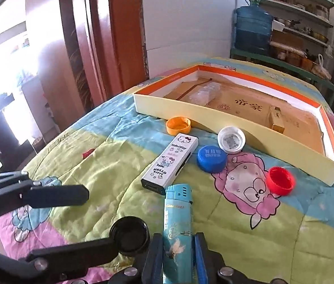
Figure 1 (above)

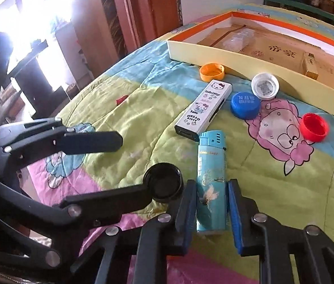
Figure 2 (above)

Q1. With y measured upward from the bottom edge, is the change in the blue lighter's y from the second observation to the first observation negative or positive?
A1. negative

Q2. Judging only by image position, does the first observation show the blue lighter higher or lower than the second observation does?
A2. lower

